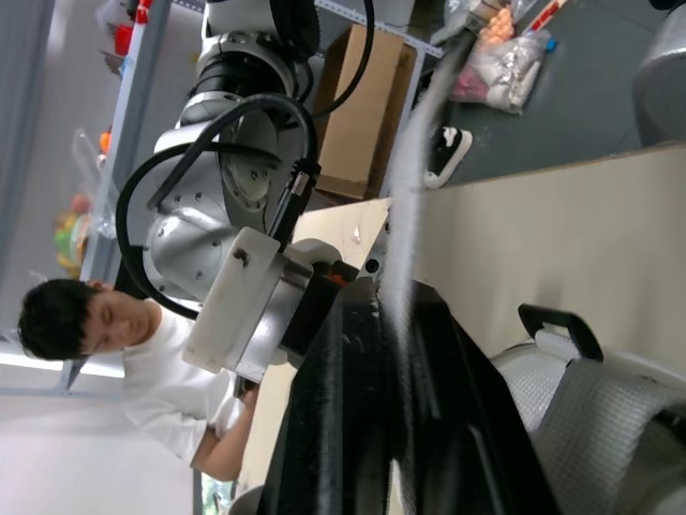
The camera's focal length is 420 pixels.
what is distance of point x=243, y=319 to the camera
(in inches)
Roughly 6 inches from the viewpoint.

hey which is further back, point x=178, y=292 or point x=376, y=215
Point x=376, y=215, by depth.

Which is further into the scene, point x=34, y=293 or point x=261, y=313?
My answer is point x=34, y=293.

From the camera, how far is point x=329, y=287, in inches?
It's 6 inches away.

How far does the camera sit from point x=247, y=341, in inches?
About 6 inches from the camera.

